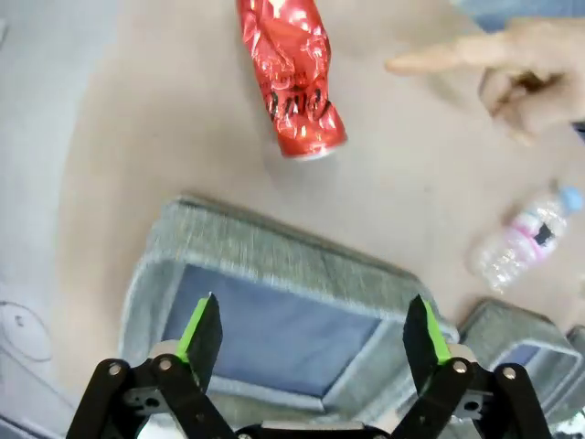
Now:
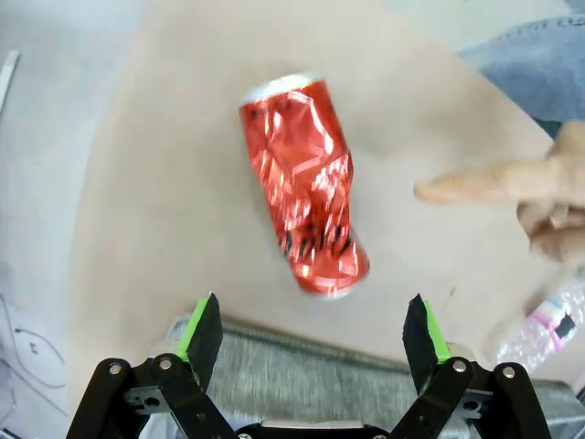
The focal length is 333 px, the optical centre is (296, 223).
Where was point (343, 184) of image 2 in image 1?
[321, 55]
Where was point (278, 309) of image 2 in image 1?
[263, 193]
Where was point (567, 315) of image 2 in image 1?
[545, 225]
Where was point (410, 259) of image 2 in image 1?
[386, 148]
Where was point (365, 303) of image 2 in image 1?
[345, 190]
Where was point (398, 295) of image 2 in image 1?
[377, 185]
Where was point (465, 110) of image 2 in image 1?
[429, 20]
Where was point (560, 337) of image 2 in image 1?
[541, 244]
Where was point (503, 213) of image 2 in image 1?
[471, 116]
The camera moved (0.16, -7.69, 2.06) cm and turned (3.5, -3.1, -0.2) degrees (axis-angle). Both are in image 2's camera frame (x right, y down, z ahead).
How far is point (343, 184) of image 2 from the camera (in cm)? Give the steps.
Same point in image 1: (321, 55)
Lens distortion: too large to triangulate
Depth ≈ 18.6 cm
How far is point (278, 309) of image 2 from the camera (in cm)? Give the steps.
Same point in image 1: (263, 193)
Lens distortion: small
With the camera's turn undone = (263, 193) rotated by (-3.5, 3.1, 0.2) degrees = (281, 213)
Shift in y = 213 - 309 = -96 px
Pixels from centre = 213 - 223 = -10 px
Depth = (focal length · move down - pixels from centre · move ahead) / shift = (333 · (-7.69) - (-10) · 2.06) / (-96) = (-2560.77 - (-20.6)) / (-96) = -2540.17 / (-96) = 26.5 cm
